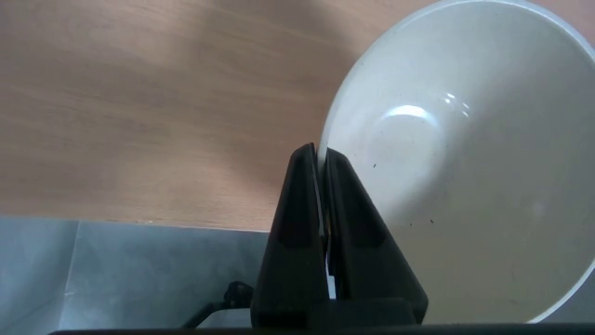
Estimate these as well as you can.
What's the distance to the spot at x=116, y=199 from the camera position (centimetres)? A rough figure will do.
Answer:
Around 14 centimetres.
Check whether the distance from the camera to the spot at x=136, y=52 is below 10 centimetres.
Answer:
No.
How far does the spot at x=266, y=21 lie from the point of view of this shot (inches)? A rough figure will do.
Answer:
Estimated at 7 inches.
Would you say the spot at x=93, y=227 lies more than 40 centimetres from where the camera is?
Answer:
Yes.
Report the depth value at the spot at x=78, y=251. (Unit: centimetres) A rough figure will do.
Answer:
It's about 78 centimetres away.
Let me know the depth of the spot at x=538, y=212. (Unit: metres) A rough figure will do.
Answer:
0.15 metres.
